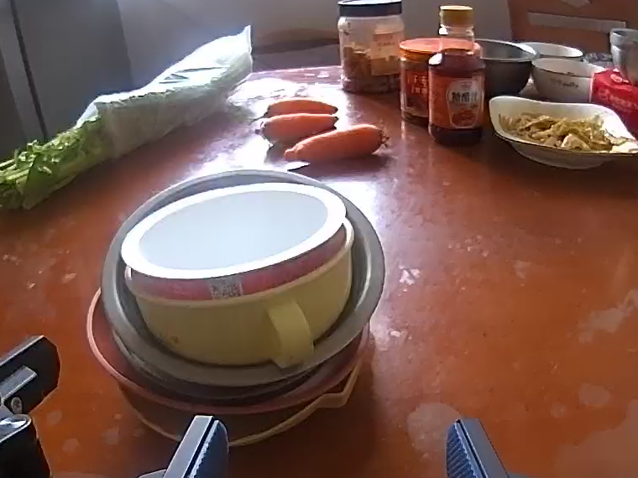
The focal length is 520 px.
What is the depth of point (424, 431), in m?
0.26
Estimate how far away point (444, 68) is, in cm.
49.9
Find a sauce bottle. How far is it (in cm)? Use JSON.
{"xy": [456, 70], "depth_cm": 49.6}
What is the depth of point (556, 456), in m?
0.24
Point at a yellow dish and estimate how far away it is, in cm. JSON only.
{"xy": [278, 323], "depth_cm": 20.1}
